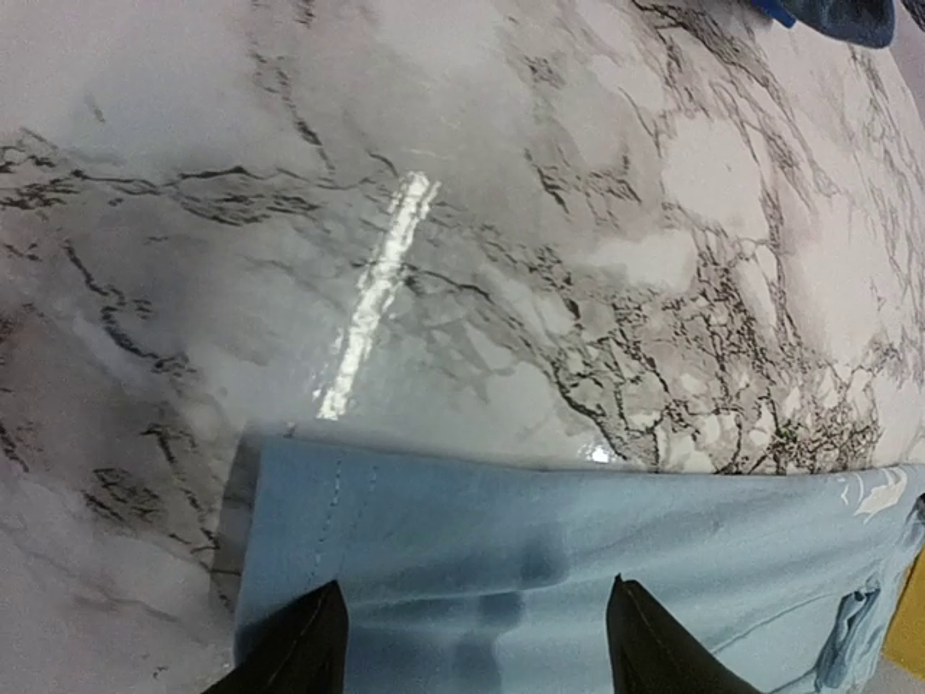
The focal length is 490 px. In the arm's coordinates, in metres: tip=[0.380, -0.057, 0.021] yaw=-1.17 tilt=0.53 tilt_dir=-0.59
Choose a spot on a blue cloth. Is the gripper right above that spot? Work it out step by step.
Blue cloth: at (473, 570)
Going straight down, the gripper lands at: (446, 573)
Offset right in the picture ≈ 0.007 m
Offset up in the picture ≈ -0.001 m
Picture right, in the arm's axes = (cos(yaw), sin(yaw)) = (cos(-1.17), sin(-1.17)) = (0.390, -0.921)
Picture up, in the arm's axes = (-sin(yaw), cos(yaw)) = (0.921, 0.390)
Move = offset right × picture right + offset up × picture up = 0.007 × (0.390, -0.921) + (-0.001) × (0.921, 0.390) = (0.002, -0.007) m
Target = tip + move = (0.380, -0.057) + (0.002, -0.007) = (0.382, -0.064) m
Distance to move = √(0.002² + (-0.007)²) = 0.007 m
Lined up (within 0.02 m)? 0.007 < 0.02, so yes
